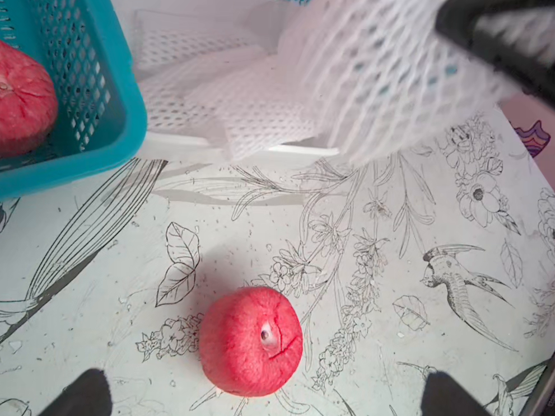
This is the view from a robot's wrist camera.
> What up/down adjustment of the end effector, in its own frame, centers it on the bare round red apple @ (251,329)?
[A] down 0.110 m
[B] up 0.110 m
A
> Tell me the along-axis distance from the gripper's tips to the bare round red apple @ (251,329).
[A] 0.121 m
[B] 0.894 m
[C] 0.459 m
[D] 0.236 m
A
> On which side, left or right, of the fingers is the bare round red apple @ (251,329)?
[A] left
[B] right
A
